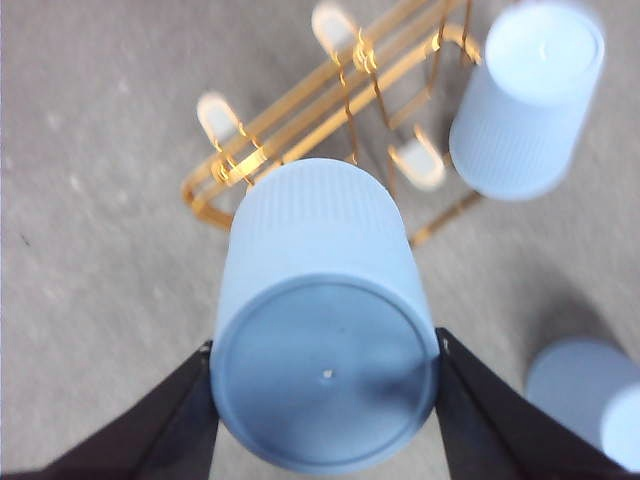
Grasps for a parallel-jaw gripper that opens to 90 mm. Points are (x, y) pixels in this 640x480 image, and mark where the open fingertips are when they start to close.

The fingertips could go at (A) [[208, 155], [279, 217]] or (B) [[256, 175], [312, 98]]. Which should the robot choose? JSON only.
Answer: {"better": "A", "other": "too_narrow"}

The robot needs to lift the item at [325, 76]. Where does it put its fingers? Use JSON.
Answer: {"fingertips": [[257, 103], [313, 172]]}

